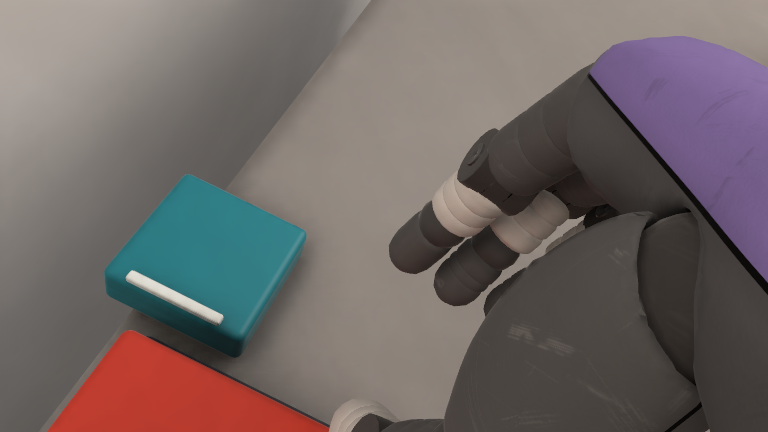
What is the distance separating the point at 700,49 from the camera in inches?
4.24

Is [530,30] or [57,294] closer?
[530,30]

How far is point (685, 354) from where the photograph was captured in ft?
0.252

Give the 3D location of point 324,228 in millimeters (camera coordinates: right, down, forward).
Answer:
(-26, 5, 289)

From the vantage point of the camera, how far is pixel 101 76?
1.571 feet

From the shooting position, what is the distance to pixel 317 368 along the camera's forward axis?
0.250 meters

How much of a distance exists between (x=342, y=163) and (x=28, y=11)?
0.209m

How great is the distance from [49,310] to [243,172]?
0.366 m

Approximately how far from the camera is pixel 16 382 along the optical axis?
1.896 ft

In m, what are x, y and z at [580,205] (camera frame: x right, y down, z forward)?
(0.050, -0.003, 0.170)

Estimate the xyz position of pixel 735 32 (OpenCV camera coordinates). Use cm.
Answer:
(25.8, -13.5, 49.3)

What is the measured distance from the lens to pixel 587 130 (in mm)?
111

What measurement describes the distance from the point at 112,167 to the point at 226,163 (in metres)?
0.308

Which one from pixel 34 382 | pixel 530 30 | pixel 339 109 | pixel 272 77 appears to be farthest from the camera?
pixel 272 77

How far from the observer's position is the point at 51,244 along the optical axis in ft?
1.718

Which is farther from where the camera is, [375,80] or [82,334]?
[82,334]

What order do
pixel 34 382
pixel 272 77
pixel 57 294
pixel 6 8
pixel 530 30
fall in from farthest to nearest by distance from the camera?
pixel 272 77, pixel 34 382, pixel 57 294, pixel 530 30, pixel 6 8

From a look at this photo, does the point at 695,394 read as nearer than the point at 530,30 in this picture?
Yes

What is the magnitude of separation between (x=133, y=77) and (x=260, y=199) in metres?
0.293

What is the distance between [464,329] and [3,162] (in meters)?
0.313

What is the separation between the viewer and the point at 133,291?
0.233 m

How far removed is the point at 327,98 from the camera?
1.107 feet

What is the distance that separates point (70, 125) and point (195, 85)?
0.639 feet
